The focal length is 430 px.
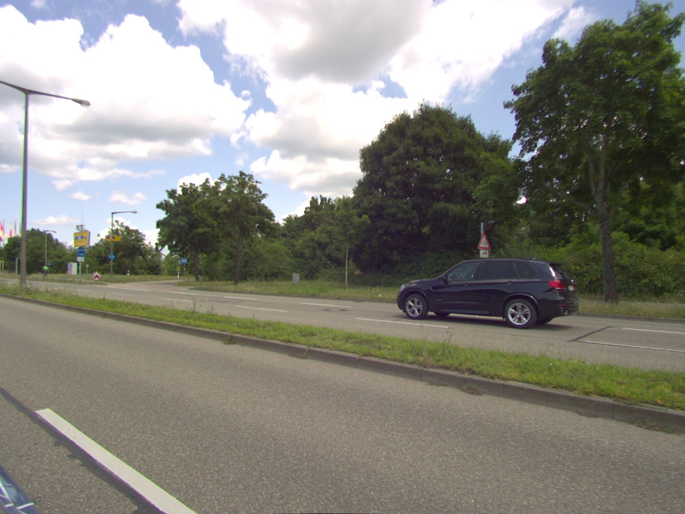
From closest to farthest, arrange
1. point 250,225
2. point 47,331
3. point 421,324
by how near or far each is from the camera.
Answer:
point 47,331 → point 421,324 → point 250,225

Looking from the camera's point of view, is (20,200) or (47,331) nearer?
(47,331)

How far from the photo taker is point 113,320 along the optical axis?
1107cm

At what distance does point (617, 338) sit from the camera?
9.23 m

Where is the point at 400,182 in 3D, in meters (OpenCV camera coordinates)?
(3.60, -4.56, 26.97)

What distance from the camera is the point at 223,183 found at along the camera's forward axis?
3401 centimetres

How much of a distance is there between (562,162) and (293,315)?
14388mm

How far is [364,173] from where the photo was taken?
31429 millimetres

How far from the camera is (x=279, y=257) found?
41466 mm

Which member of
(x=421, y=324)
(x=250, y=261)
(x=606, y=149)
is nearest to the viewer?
(x=421, y=324)

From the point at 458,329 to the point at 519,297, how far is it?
68.4 inches

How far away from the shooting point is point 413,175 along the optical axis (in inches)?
1061

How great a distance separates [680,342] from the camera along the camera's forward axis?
8.81 metres

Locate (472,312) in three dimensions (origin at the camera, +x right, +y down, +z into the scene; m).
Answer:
(3.44, 1.43, 11.39)

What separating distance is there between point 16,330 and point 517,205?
1766 centimetres

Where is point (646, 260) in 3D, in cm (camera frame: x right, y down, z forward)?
(1486, 16, 2137)

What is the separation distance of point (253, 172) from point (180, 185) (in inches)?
843

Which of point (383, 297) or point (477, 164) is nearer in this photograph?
point (383, 297)

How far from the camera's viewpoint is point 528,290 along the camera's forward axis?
10499 millimetres

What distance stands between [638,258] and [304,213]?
151 feet

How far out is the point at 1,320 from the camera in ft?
37.6

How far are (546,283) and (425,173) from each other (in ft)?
54.9

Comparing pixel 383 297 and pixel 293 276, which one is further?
pixel 293 276
